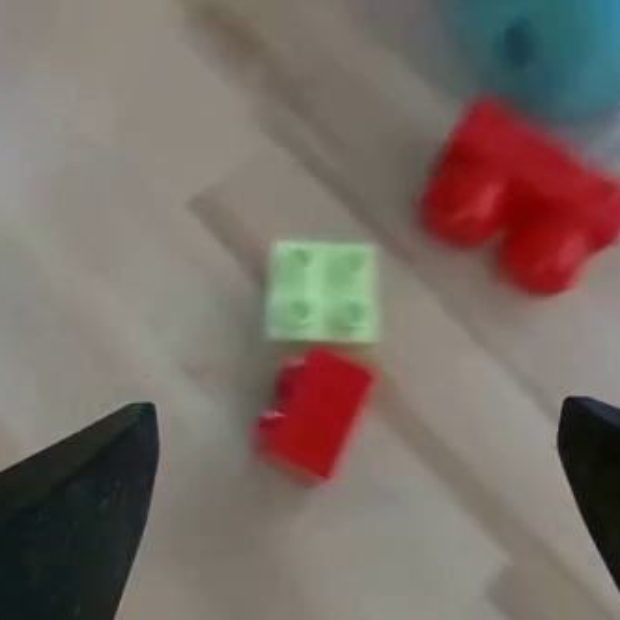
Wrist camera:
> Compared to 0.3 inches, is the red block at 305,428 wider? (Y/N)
Y
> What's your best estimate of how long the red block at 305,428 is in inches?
1.2
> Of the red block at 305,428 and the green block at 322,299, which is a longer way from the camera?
green block
